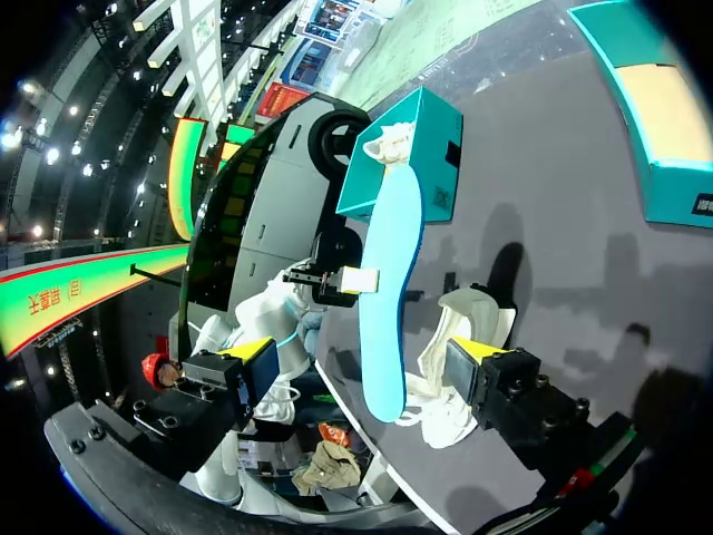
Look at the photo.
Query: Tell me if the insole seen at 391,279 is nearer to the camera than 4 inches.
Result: nope
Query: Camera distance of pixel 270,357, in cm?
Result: 9.6
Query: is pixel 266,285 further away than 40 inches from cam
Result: yep
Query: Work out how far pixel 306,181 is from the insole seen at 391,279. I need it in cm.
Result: 264.3
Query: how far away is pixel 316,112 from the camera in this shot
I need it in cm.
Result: 254.4
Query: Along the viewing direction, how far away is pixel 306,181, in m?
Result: 2.599
